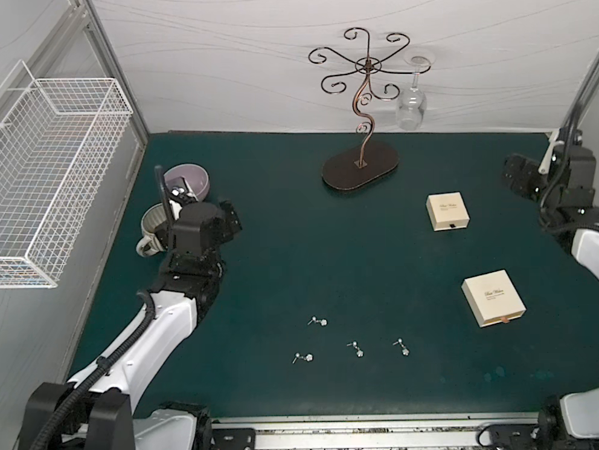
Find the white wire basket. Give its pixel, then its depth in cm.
(64, 140), 78.3 cm
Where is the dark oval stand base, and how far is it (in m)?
(349, 168), 1.143 m
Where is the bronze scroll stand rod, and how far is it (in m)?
(371, 129), 1.073 m
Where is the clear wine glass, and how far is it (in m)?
(413, 103), 0.983 m
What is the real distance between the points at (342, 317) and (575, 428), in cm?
43.6
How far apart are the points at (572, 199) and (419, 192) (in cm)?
43.2
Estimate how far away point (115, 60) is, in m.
1.057
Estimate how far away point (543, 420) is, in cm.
68.7
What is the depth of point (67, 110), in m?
0.825
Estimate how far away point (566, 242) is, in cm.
64.8
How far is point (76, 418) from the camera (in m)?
0.443
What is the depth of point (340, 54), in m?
0.957
